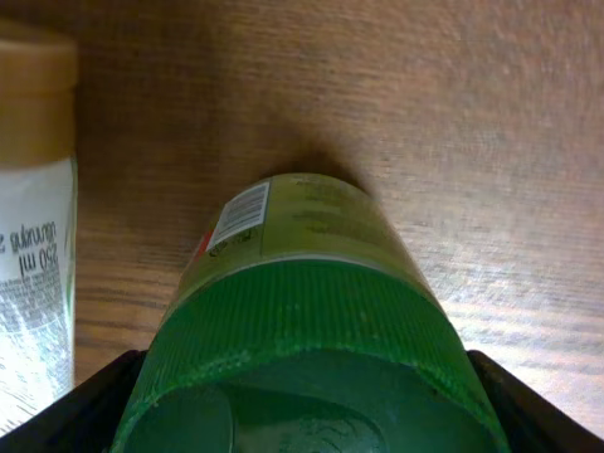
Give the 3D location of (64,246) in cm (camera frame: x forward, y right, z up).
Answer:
(10.6, -6.2, -0.5)

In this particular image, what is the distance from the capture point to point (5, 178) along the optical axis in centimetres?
8.7

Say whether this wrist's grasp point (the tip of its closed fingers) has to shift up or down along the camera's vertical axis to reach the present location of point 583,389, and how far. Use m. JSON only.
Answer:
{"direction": "down", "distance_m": 0.035}

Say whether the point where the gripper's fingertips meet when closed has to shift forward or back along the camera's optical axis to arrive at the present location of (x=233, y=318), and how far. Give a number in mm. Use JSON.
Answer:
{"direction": "back", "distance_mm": 28}

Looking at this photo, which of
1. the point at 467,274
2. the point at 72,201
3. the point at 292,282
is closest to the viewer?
the point at 292,282

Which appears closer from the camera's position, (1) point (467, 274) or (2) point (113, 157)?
(2) point (113, 157)

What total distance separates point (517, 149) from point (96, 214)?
140mm

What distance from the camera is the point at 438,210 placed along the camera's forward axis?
0.458 ft

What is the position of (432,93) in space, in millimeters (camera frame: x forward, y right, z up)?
(124, 40, 40)

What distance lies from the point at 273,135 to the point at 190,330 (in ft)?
0.245

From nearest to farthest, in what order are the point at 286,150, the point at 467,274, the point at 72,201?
1. the point at 72,201
2. the point at 286,150
3. the point at 467,274

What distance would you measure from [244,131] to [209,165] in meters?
0.016

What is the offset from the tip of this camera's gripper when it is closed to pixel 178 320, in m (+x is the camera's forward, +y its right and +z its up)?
(-0.020, -0.021, 0.017)

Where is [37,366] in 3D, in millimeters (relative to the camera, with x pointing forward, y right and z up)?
(110, -72, -38)

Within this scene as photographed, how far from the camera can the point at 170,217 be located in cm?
13.6

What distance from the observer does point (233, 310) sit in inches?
2.71

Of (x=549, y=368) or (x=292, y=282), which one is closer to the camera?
(x=292, y=282)

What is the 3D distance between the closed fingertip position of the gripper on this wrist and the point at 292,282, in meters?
0.033

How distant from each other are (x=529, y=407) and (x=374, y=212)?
6.6cm

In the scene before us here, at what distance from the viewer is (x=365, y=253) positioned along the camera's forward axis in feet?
0.274

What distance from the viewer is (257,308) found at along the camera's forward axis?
0.220 feet

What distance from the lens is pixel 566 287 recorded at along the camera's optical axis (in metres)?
0.154

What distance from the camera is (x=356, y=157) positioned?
131mm

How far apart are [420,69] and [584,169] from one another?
0.067 m

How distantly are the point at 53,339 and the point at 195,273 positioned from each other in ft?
0.175

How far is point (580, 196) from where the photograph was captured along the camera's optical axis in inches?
5.52

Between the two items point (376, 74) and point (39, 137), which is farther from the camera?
point (376, 74)
